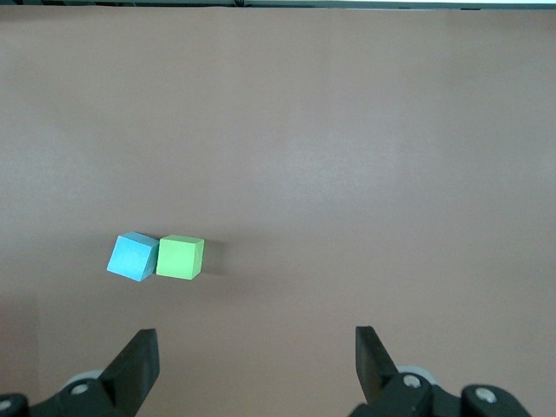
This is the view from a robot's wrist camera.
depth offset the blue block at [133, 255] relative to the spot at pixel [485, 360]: -8.2 cm
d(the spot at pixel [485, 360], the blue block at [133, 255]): 66.3 cm
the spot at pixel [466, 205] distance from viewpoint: 61.4 cm
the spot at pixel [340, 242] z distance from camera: 61.3 cm
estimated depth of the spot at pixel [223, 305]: 61.2 cm
